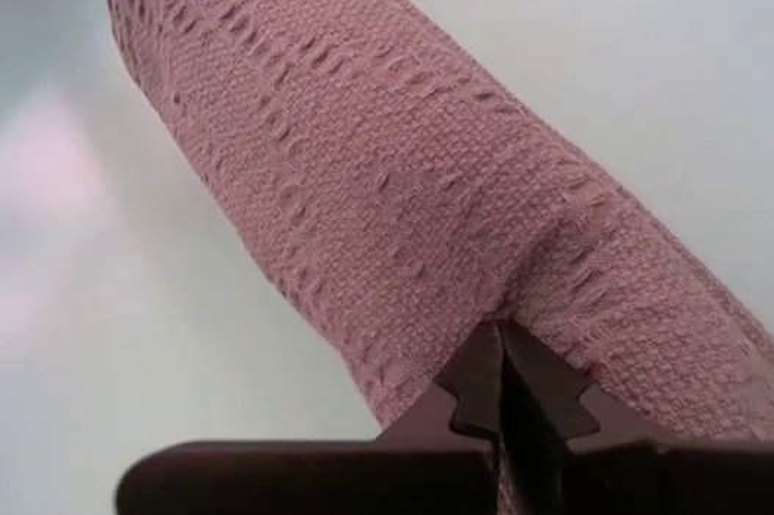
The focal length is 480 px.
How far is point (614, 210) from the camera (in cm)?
10.6
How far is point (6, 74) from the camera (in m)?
0.299
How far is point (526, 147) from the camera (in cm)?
11.1
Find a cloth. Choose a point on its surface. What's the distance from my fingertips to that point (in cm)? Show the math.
Where the fingertips would meet: pixel (495, 344), depth ≈ 10.9 cm
Cloth: pixel (428, 219), depth ≈ 11.5 cm
Forward = object depth - fingertip depth = 11.5 - 10.9 = 0.6 cm
Right of the fingertips ≈ -1.6 cm
Down from the fingertips ≈ -2.9 cm
Distance = sqrt(forward^2 + right^2 + down^2) = sqrt(0.6^2 + (-1.6)^2 + (-2.9)^2) = 3.4 cm
